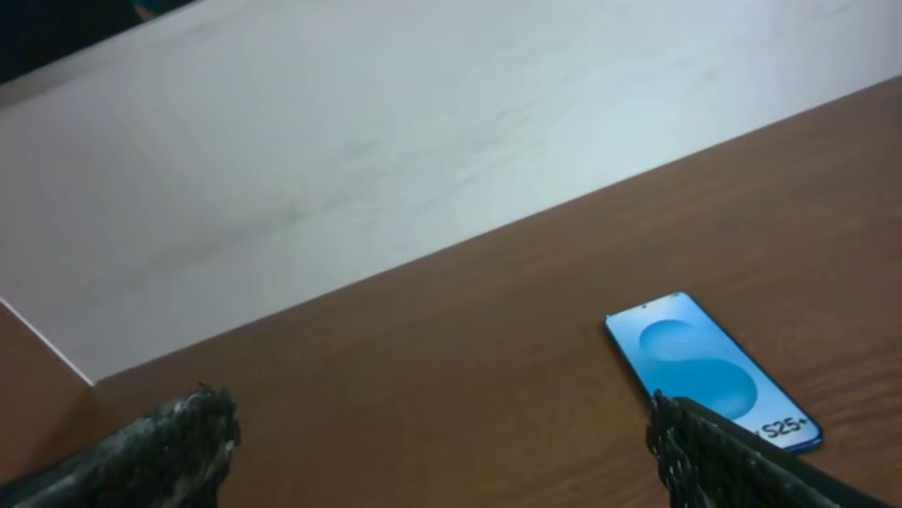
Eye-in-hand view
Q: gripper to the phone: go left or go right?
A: Right
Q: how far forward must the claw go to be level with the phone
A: 20 centimetres
